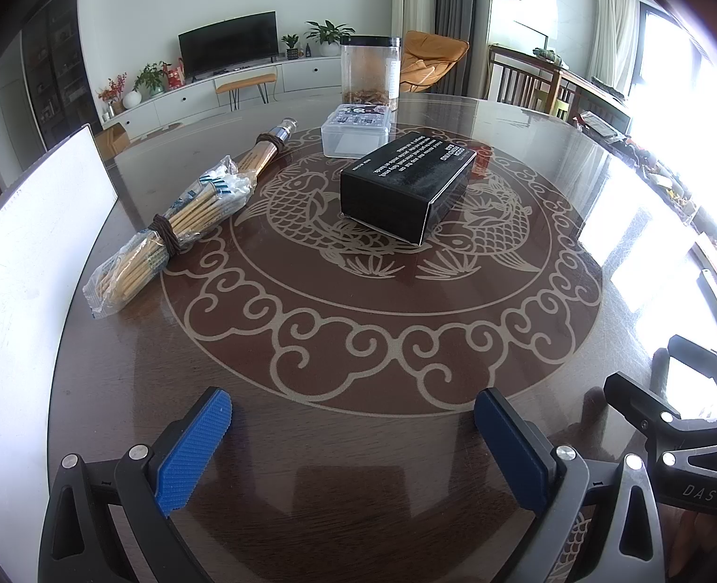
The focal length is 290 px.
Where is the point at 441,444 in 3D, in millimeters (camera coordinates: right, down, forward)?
(34, 61, 102)

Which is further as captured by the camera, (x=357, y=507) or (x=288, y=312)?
(x=288, y=312)

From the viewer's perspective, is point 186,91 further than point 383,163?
Yes

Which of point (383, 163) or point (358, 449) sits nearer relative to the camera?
point (358, 449)

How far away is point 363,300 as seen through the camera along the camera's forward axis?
0.482 ft

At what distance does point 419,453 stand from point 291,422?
5.3 cm

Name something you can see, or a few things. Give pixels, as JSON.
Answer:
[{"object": "white board", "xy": [38, 245]}]

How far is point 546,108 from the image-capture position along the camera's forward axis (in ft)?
4.678

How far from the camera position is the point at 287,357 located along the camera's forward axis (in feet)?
0.412

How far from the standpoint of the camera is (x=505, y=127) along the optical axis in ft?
1.215

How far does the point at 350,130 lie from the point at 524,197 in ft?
0.551

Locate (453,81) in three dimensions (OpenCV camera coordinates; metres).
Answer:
(0.839, -1.863, 1.963)

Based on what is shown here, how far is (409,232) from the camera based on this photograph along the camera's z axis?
168mm

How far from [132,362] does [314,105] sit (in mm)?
427

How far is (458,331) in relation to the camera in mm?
136

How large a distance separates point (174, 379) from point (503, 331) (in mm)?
167

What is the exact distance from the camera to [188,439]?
0.232 feet

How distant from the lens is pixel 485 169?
252 millimetres
